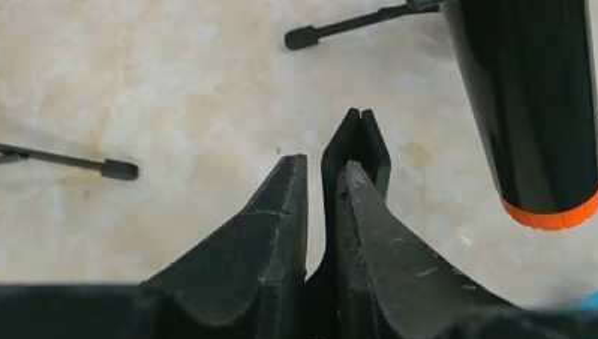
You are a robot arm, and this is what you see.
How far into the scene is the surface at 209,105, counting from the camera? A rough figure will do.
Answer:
~42 centimetres.
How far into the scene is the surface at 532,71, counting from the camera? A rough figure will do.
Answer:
~15 centimetres.
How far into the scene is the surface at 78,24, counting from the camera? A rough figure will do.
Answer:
~46 centimetres.
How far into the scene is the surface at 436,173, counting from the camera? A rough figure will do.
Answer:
~39 centimetres.
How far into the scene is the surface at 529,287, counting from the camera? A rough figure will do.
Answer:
~36 centimetres.
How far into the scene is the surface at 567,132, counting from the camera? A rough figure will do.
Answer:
~17 centimetres.
